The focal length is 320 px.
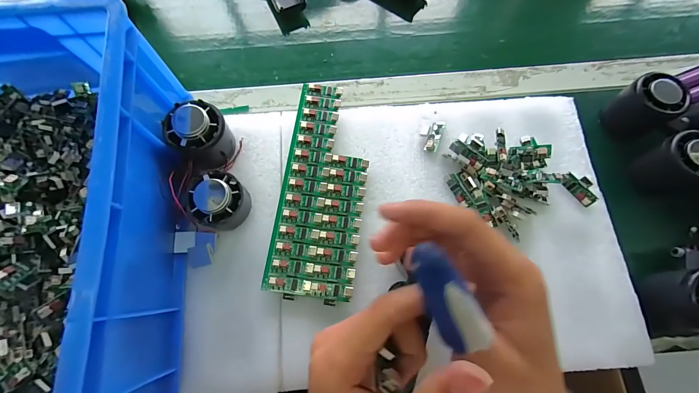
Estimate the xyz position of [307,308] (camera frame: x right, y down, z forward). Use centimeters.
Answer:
(-3.8, 10.3, 29.3)

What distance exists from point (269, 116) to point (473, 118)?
0.748 feet

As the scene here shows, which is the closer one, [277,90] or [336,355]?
[336,355]

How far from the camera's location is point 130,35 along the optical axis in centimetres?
26.4

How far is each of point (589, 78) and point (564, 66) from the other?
0.034 m

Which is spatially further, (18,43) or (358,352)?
(18,43)

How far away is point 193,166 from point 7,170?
14.4 cm

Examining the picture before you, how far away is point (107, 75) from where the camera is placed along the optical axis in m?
0.225

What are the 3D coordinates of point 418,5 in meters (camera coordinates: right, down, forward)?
(0.102, -0.283, 0.470)

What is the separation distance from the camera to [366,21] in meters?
0.448

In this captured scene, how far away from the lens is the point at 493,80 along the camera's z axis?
40.4 centimetres

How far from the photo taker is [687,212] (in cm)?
34.6

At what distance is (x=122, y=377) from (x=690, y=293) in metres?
0.459

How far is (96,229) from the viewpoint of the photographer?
0.652 feet

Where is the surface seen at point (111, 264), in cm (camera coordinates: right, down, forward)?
(-15.7, 4.5, 20.9)

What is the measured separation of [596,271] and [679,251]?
3.41 inches

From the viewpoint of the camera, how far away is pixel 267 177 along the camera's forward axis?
1.095 feet

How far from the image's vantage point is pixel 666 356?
696 millimetres

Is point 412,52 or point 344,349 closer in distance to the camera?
point 344,349

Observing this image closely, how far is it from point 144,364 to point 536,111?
1.457ft

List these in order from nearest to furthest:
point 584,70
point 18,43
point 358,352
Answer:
1. point 358,352
2. point 18,43
3. point 584,70

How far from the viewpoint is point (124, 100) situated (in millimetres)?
242

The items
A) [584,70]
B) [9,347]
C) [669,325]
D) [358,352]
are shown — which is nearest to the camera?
[358,352]
